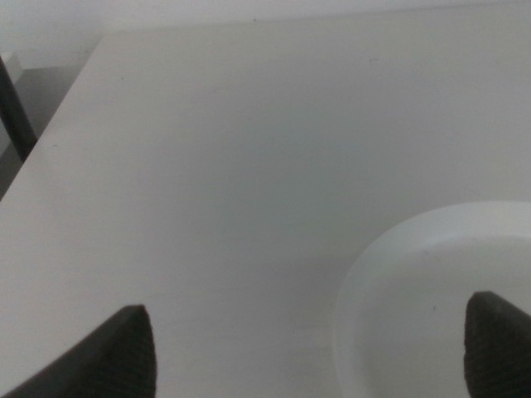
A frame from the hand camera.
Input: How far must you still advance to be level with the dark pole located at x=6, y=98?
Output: around 11.4in
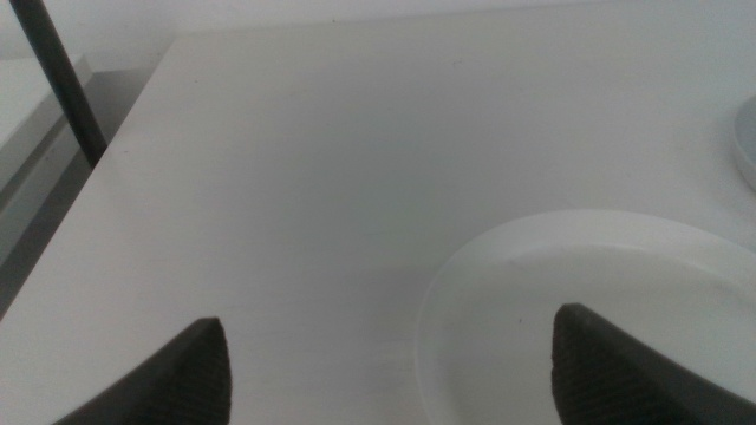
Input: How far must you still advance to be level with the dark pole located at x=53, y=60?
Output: around 10.9in
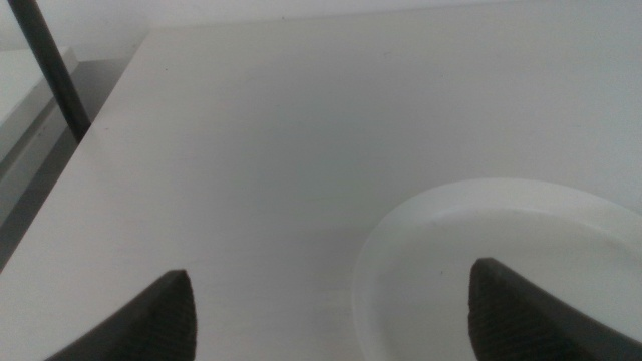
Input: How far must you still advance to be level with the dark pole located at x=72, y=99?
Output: around 11.8in
